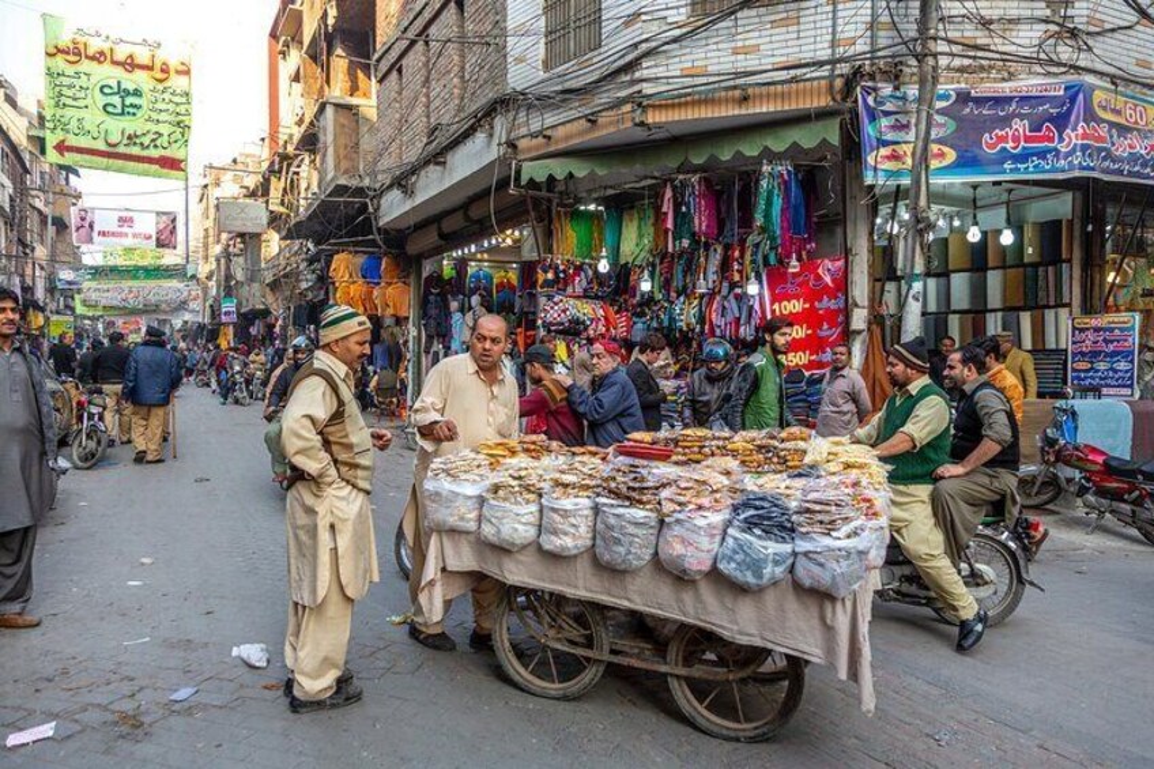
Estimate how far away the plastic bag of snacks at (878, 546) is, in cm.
332.2
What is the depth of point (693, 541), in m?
3.379
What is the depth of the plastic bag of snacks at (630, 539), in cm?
354.1
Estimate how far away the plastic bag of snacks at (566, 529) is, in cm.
369.3
